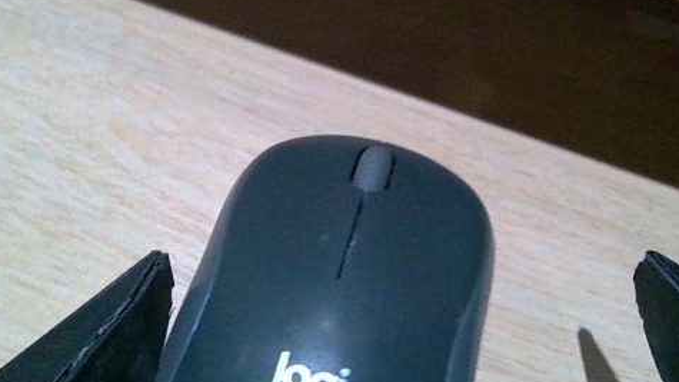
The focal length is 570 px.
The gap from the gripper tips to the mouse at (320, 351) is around 1.9 cm.
